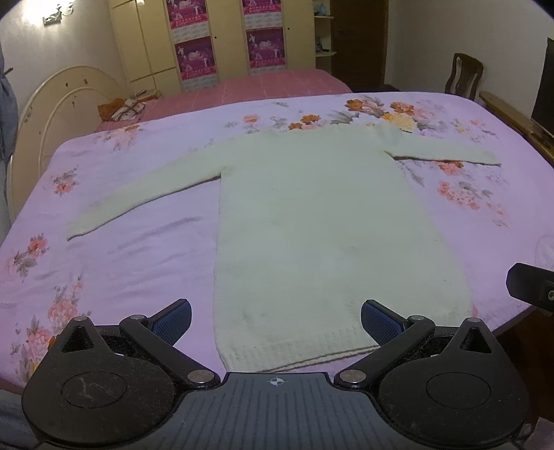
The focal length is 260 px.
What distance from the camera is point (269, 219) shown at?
42.9 cm

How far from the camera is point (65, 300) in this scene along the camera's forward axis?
0.333 m

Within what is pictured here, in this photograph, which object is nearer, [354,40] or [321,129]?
[321,129]

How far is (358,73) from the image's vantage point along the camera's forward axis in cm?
292.6

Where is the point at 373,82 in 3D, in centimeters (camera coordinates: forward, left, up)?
(305.5, -138.2, 226.0)

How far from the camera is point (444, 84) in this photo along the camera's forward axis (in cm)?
202.6

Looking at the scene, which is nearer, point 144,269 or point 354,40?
point 144,269

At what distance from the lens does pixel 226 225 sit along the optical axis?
1.405ft

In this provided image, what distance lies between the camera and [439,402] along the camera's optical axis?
0.144 ft

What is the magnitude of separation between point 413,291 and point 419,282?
0.020 meters

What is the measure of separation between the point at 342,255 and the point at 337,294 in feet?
0.213

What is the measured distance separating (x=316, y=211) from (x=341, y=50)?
3370mm

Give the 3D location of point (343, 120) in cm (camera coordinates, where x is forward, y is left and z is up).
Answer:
(67.1, -18.9, 34.1)

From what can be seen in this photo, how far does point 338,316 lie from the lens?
1.008ft

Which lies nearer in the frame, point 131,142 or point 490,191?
point 490,191

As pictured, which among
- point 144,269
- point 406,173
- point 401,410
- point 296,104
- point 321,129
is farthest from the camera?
point 296,104

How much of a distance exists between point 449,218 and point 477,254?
8.9 centimetres

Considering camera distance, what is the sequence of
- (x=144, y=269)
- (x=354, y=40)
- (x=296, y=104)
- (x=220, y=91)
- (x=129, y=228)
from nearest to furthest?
(x=144, y=269)
(x=129, y=228)
(x=296, y=104)
(x=220, y=91)
(x=354, y=40)

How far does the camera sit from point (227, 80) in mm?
1955

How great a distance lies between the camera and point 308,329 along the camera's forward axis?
0.300m

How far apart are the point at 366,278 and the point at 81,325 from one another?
33.1cm

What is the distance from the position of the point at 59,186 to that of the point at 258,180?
60.5cm

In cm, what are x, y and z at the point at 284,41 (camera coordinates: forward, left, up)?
(217.8, -7.7, 211.7)
